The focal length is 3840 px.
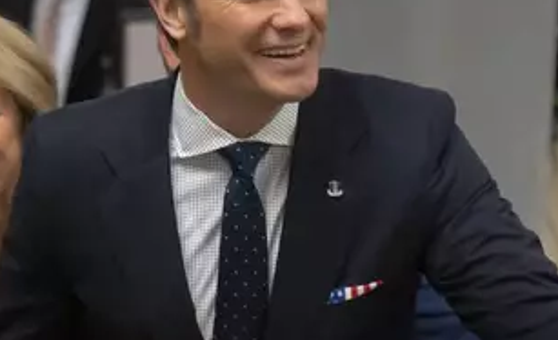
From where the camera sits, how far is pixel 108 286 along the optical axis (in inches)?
179

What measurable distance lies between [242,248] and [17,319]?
33cm

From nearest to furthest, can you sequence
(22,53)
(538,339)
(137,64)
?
(538,339), (22,53), (137,64)

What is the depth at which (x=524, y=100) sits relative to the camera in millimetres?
7784

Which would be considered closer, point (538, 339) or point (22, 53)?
point (538, 339)

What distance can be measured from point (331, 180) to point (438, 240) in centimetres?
14

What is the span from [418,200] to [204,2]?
344mm

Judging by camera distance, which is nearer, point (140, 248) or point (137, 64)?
point (140, 248)

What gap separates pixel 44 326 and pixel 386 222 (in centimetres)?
44

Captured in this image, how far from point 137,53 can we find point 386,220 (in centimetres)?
610

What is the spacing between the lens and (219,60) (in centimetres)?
447

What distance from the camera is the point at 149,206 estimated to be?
4.52 metres

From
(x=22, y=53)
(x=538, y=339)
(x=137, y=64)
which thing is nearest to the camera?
(x=538, y=339)

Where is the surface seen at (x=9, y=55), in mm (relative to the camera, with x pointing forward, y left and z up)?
(6116, 429, 183)

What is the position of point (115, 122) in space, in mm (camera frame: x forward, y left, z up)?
(4650, 198, 57)

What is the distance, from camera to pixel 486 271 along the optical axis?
14.5 ft

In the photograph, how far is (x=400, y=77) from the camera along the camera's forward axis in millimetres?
7791

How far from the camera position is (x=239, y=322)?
14.7ft

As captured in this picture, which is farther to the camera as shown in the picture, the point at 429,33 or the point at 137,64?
the point at 137,64

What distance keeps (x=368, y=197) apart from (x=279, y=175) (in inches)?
4.9

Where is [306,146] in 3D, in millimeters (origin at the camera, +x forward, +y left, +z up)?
(4538, -32, 28)

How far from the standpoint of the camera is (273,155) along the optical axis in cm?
460

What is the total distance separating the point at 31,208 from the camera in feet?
15.2
